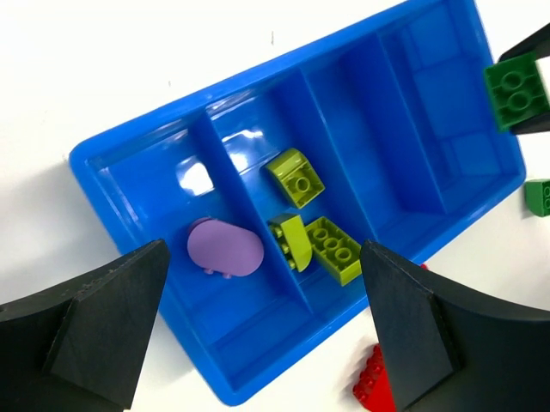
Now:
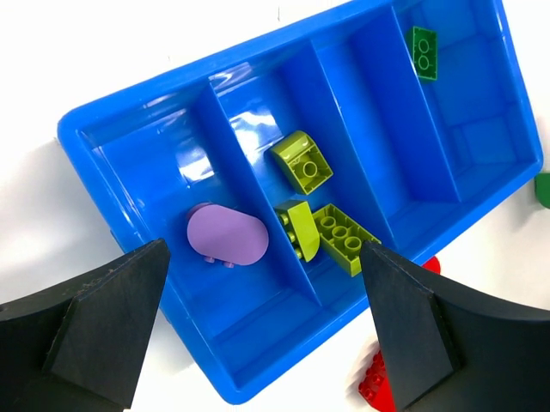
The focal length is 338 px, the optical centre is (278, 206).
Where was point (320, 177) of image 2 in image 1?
[313, 191]
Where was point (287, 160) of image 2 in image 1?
[280, 177]
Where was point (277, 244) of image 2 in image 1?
[271, 255]
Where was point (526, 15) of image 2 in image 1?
[511, 32]
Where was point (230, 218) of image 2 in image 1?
[227, 232]
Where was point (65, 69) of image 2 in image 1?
[75, 97]
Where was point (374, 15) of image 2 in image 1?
[360, 41]
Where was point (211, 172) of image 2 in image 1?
[211, 188]
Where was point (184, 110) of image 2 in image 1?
[185, 131]
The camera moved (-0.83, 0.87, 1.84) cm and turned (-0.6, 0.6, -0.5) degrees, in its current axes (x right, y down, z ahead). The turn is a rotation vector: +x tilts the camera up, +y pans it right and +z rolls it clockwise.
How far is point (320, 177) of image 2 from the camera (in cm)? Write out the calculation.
Same point in image 1: (313, 191)
Lens distortion: small
With the camera's turn undone = (313, 191) rotated by (0.6, -0.6, 0.5) degrees = (310, 188)
Shift in y = 188 - 177 = 11 px
Pixels from centre = 188 - 206 = -18 px
Depth = (focal length * move down - pixels from centre * move ahead) / shift = (338 * 0.87 - (-18) * 1.84) / 11 = (294.06 - (-33.12)) / 11 = 327.18 / 11 = 29.7 cm
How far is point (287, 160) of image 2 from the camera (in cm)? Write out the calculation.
Same point in image 1: (280, 177)
Lens distortion: small
With the camera's turn undone = (280, 177) rotated by (0.6, -0.6, 0.5) degrees = (277, 173)
Shift in y = 173 - 160 = 13 px
Pixels from centre = 173 - 206 = -33 px
Depth = (focal length * move down - pixels from centre * move ahead) / shift = (338 * 0.87 - (-33) * 1.84) / 13 = (294.06 - (-60.72)) / 13 = 354.78 / 13 = 27.3 cm
